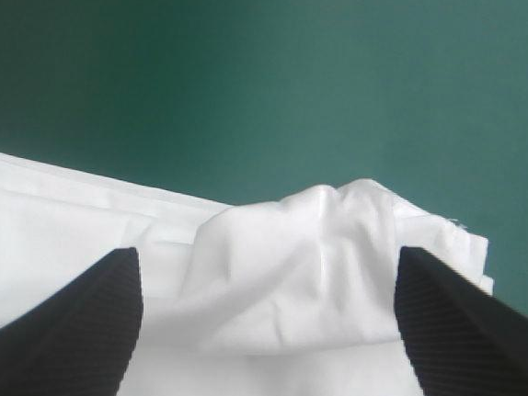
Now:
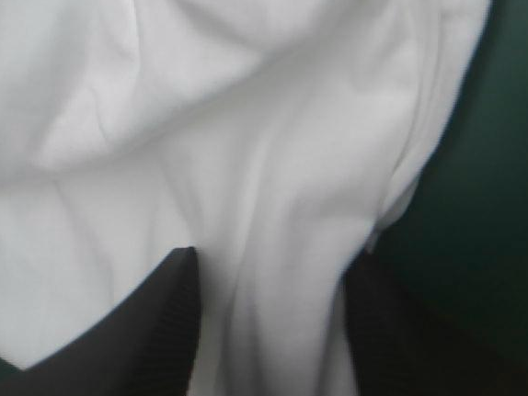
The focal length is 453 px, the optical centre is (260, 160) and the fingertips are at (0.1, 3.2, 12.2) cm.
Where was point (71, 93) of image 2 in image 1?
[256, 302]
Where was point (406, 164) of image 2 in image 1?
out of view
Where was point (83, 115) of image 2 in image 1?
[260, 319]
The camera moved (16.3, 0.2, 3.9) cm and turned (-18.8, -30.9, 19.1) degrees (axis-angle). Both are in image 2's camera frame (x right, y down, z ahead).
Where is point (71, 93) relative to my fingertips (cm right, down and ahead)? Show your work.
Same point in image 1: (256, 302)
Lens distortion: small
With the camera's turn undone = (256, 302) rotated by (18.8, 30.9, -19.1) degrees = (547, 106)
Disparity in x = 547 − 71 = 476 px
Pixels from centre = 547 − 260 = 287 px
Depth = (focal length × move right − pixels from centre × move ahead) ÷ disparity = (453 × 16.3 − 287 × 3.9) ÷ 476 = (7383.9 − 1119.3) ÷ 476 = 6264.6 ÷ 476 = 13.2 cm
Right of the camera = (x − centre x) × depth ÷ focal length = (71 − 260) × 13.2 ÷ 453 = -5.5 cm
Down from the camera = (y − centre y) × depth ÷ focal length = (93 − 160) × 13.2 ÷ 453 = -2.0 cm
From the fingertips = (right, down, depth) − fingertips = (-5.5, -2.0, 13.2) − (0.1, 3.2, 12.2) = (-5.6, -5.2, 1.0) cm
Between the fingers? no
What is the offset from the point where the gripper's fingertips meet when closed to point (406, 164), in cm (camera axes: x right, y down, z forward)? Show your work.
Same point in image 1: out of view, so can't triangulate
Depth ≈ 11.0 cm
Right of the camera = (x − centre x) × depth ÷ focal length = (406 − 260) × 11.0 ÷ 453 = 3.5 cm
Down from the camera = (y − centre y) × depth ÷ focal length = (164 − 160) × 11.0 ÷ 453 = 0.1 cm
From the fingertips = (right, down, depth) − fingertips = (3.5, 0.1, 11.0) − (0.1, 3.2, 12.2) = (3.4, -3.1, -1.2) cm
Between the fingers? no
